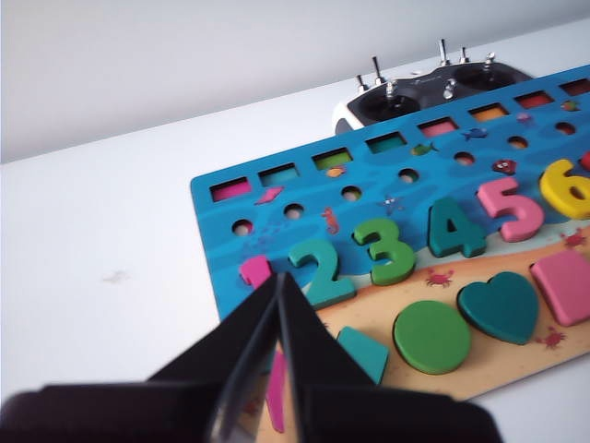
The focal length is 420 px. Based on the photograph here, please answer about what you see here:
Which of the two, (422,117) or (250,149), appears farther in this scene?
(250,149)

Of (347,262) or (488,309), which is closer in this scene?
(488,309)

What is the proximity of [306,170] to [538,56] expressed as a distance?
0.418 metres

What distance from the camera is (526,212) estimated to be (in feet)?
0.911

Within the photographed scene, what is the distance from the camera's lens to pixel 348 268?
274mm

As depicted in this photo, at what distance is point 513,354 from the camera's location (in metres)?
0.225

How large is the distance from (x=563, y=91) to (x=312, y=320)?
369 millimetres

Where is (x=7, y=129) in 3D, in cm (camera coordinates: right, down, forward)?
(-37.1, -11.7, 52.7)

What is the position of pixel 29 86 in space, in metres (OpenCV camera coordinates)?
(-0.329, -0.164, 0.506)

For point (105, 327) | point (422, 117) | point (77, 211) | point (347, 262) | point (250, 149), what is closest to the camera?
point (347, 262)

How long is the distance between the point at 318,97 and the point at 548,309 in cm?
42.1

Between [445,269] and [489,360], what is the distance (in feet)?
0.205

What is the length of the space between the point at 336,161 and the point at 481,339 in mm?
171

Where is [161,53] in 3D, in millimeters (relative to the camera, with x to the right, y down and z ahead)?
(-177, -212, 530)

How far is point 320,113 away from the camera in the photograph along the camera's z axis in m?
0.534

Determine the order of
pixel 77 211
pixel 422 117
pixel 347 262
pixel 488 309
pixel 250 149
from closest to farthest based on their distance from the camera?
pixel 488 309 < pixel 347 262 < pixel 422 117 < pixel 77 211 < pixel 250 149

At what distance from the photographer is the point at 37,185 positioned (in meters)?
0.494

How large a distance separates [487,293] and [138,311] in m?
0.251

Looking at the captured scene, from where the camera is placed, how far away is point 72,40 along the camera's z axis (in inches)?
19.41

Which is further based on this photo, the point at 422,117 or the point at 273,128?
the point at 273,128

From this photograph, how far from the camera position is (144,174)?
482mm

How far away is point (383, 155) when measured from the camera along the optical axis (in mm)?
334

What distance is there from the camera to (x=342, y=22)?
57.1 centimetres
